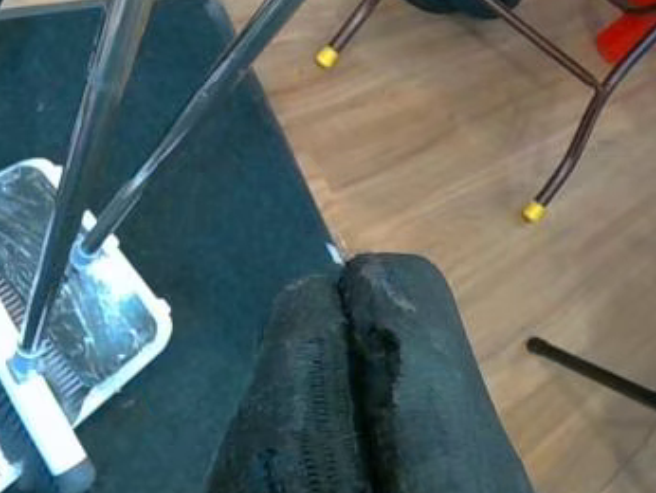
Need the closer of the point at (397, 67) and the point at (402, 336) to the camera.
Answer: point at (402, 336)
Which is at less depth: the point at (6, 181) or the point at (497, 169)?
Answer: point at (6, 181)
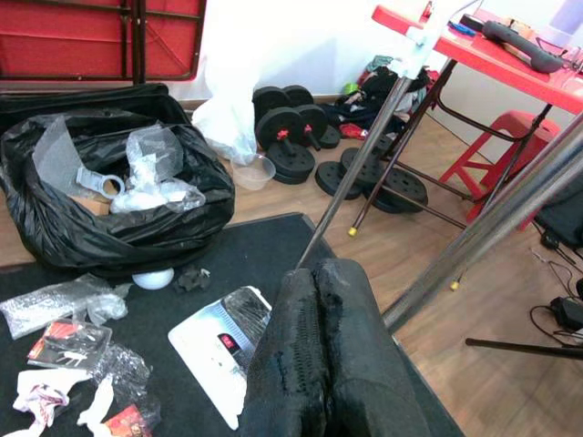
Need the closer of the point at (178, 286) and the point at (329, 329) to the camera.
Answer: point at (329, 329)
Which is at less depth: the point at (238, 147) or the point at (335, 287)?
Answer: point at (335, 287)
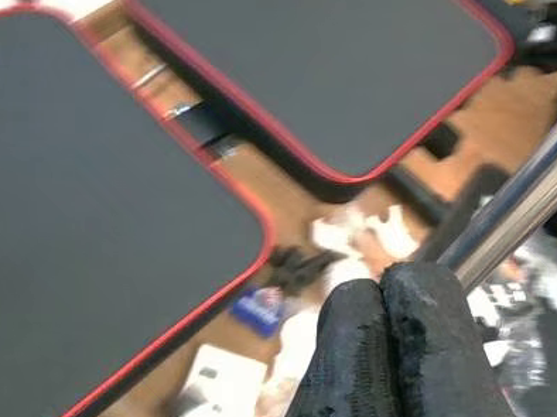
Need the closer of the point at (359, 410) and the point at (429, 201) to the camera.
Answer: point at (359, 410)
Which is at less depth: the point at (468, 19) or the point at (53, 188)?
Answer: point at (53, 188)
